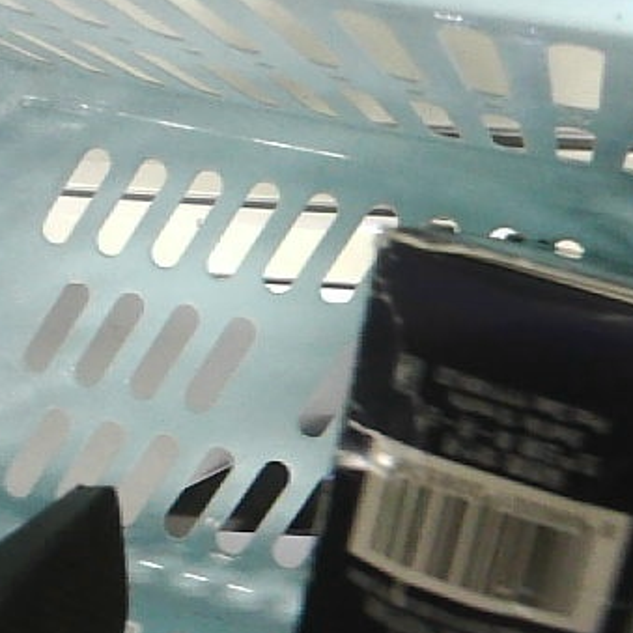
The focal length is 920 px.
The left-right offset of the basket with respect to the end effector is 83 mm left.
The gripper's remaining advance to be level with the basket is 170 mm.
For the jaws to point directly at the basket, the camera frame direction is up.
